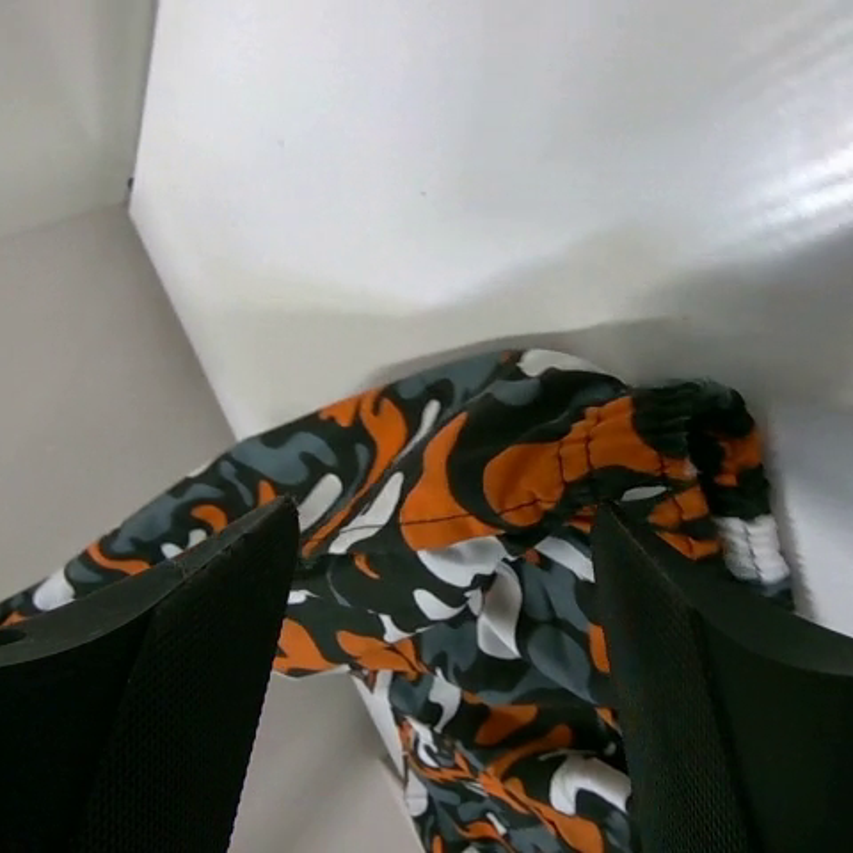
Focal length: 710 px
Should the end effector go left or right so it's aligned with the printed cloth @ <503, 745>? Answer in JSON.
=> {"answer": "right"}
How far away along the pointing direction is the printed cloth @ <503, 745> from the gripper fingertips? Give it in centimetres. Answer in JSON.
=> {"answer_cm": 2.1}
